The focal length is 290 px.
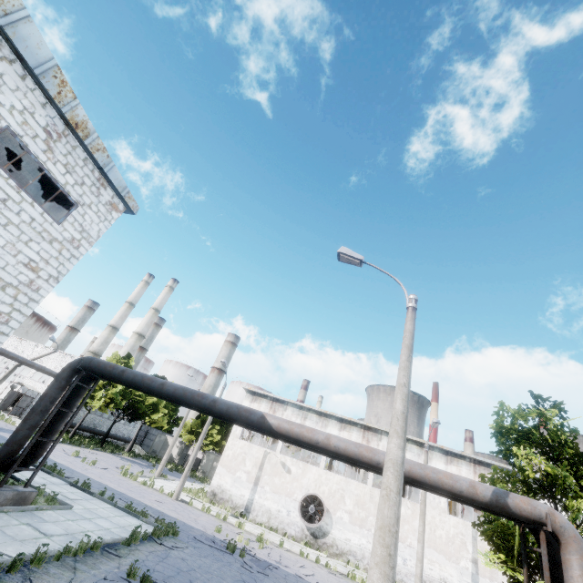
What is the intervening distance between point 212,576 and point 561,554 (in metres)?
11.2

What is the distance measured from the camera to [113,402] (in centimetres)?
3259

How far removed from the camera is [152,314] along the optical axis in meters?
62.9

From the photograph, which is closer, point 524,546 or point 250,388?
point 524,546

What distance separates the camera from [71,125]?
9719 millimetres

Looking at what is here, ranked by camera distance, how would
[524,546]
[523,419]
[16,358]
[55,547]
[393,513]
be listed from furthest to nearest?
1. [16,358]
2. [523,419]
3. [55,547]
4. [524,546]
5. [393,513]

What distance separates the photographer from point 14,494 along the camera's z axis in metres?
10.0

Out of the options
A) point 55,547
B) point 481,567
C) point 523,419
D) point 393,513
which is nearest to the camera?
point 393,513

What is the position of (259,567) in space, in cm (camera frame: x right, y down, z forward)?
(-154, 1313, 1384)

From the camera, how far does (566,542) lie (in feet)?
23.7

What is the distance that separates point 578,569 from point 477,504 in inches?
85.5

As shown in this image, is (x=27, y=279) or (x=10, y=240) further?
(x=27, y=279)

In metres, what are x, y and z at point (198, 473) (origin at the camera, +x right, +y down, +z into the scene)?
(-13.89, 27.04, 43.38)

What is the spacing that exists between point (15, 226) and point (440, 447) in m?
30.5

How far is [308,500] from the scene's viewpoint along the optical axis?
128ft

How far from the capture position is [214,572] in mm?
11391

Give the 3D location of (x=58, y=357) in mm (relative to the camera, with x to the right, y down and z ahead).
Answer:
(-29168, 8277, 36531)

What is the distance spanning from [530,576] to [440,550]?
17.5 metres

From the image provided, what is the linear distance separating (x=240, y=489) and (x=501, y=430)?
73.2 feet

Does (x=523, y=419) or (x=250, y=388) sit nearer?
(x=523, y=419)

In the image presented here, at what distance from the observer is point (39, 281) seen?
9.92 meters

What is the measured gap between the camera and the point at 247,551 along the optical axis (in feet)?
51.1

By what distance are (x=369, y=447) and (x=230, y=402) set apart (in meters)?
4.82
